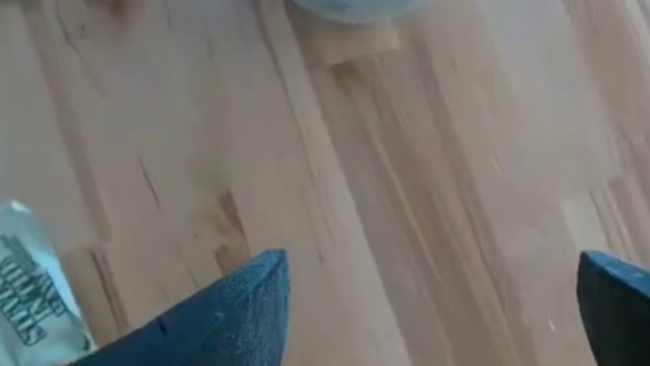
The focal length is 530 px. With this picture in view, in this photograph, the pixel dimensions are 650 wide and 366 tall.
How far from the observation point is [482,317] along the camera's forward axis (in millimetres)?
213

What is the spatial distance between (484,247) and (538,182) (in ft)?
0.132

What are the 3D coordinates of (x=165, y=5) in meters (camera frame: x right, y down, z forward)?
(-0.063, -0.071, 0.221)

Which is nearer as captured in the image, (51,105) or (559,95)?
(51,105)

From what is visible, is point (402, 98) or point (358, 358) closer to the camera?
point (358, 358)

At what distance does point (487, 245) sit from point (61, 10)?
19.3 centimetres

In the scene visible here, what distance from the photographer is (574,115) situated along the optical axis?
0.237 m

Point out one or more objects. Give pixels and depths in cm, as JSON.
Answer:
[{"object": "sachet", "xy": [8, 299], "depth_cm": 19.1}]

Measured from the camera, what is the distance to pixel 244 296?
0.085 m

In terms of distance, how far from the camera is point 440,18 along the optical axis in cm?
23.6

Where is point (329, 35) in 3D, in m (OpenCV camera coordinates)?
(0.003, -0.063, 0.228)

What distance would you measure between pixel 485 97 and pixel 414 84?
1.34 inches

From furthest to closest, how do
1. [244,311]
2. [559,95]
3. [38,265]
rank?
[559,95] > [38,265] > [244,311]

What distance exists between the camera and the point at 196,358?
68mm

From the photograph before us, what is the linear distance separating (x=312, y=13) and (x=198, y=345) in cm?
18.4

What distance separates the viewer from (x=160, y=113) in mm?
212

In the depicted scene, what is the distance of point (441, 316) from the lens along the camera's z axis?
211mm

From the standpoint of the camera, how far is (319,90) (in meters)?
0.222
